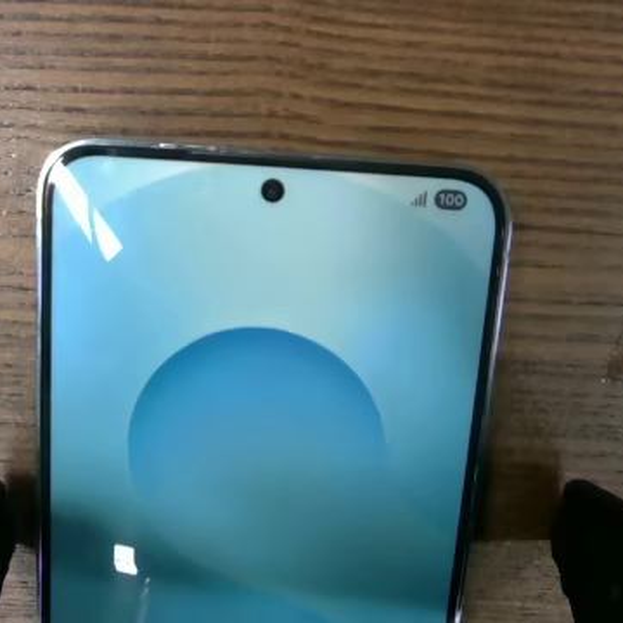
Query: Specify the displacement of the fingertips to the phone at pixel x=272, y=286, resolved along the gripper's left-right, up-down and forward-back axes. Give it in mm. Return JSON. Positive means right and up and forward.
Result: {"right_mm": -2, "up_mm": 37, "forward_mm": 10}
